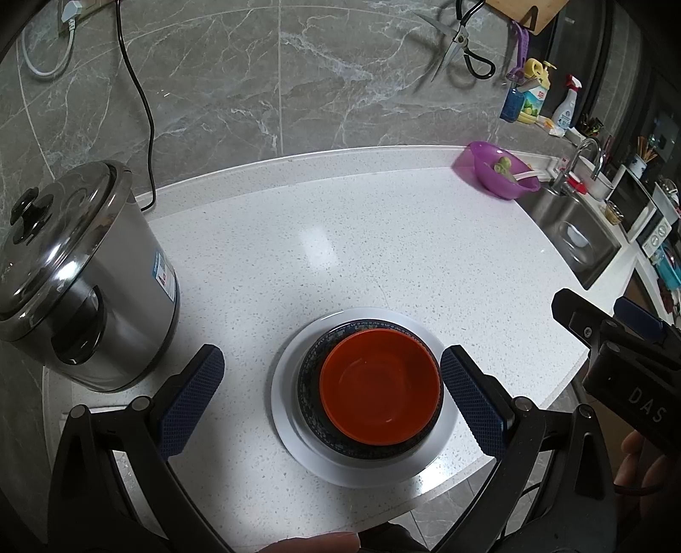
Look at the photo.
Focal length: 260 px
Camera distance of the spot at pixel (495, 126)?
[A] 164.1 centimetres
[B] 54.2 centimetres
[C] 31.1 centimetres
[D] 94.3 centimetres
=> [B]
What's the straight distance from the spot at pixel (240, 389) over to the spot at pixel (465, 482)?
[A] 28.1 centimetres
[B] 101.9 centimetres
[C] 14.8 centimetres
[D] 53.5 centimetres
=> [A]
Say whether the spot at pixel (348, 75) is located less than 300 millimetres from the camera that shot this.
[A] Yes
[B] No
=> [B]
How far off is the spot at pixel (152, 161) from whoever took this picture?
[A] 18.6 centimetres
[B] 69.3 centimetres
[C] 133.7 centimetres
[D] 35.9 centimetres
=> [D]
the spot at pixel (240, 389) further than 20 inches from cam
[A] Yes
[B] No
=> [B]
